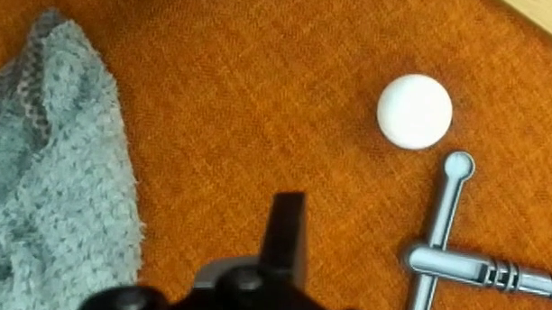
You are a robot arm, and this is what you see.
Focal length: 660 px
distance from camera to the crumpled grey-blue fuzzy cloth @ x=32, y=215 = 33 cm
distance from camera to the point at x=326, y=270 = 35 cm
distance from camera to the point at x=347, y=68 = 34 cm
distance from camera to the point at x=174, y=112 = 35 cm
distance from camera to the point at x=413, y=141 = 32 cm
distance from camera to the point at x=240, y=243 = 35 cm
